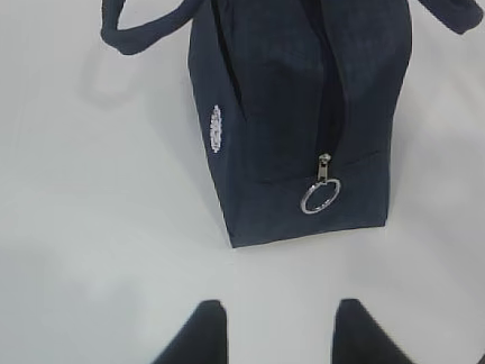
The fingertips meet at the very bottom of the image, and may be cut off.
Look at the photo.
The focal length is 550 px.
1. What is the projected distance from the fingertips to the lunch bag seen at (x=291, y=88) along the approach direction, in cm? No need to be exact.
20
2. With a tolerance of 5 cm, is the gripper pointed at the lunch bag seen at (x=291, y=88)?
yes
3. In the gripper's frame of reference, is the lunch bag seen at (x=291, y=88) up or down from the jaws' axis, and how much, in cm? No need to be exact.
up: 2
